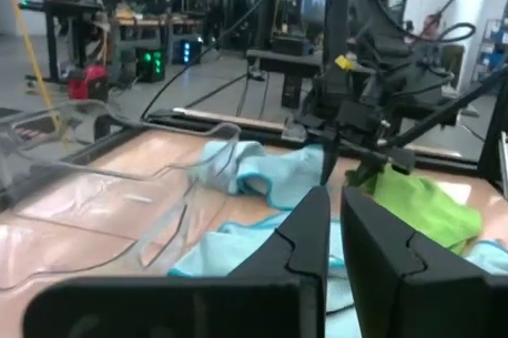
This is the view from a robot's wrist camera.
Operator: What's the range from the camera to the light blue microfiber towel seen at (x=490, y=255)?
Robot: Approximately 41.2 cm.
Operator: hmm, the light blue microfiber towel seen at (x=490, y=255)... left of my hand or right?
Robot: right
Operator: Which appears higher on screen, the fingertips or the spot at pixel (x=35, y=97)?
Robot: In the picture, the spot at pixel (x=35, y=97) appears higher than the fingertips.
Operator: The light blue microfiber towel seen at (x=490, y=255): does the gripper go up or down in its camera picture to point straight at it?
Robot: Down, in the camera frame.
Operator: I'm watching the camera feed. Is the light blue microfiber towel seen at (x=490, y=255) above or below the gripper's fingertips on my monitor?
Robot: The light blue microfiber towel seen at (x=490, y=255) appears below the gripper's fingertips in the picture.
